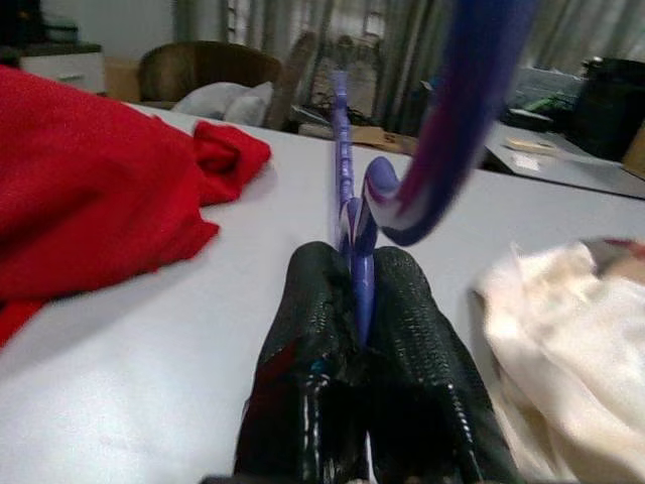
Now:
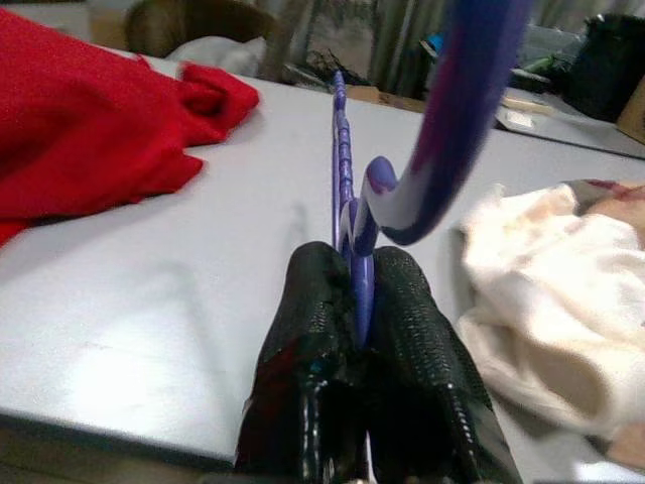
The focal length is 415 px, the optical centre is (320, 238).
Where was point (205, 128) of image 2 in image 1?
[218, 187]
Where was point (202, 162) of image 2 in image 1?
[216, 226]
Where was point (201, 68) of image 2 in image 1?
[215, 126]
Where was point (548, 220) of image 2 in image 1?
[568, 283]
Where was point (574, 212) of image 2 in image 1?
[594, 273]
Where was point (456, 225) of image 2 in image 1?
[473, 285]
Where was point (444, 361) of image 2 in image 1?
on the gripper
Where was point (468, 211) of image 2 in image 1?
[485, 271]
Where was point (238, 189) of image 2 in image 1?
[252, 251]
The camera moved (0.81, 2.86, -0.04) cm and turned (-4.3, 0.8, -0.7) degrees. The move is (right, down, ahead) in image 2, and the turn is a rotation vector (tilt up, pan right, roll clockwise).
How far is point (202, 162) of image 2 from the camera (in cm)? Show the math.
Match in image 1: (216, 226)
Lens distortion: small
Without the rotation = (216, 226) rotated by (4.3, -0.8, 0.7) degrees = (210, 193)
Parallax in y = 193 - 162 = 31 px
Pixels from centre = 193 - 238 = -45 px
Depth = (focal length × move down - pixels from centre × move ahead) / parallax = (415 × 2.86 - (-45) × (-0.04)) / 31 = (1186.9 - 1.8) / 31 = 1185.1 / 31 = 38.2 cm
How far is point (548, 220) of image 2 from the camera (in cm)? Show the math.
Match in image 1: (568, 283)
Lens distortion: small
Without the rotation = (568, 283) rotated by (4.3, -0.8, 0.7) degrees = (558, 254)
Parallax in y = 254 - 220 = 34 px
Pixels from centre = 254 - 238 = 16 px
Depth = (focal length × move down - pixels from centre × move ahead) / parallax = (415 × 2.86 - 16 × (-0.04)) / 34 = (1186.9 - (-0.64)) / 34 = 1187.54 / 34 = 34.9 cm
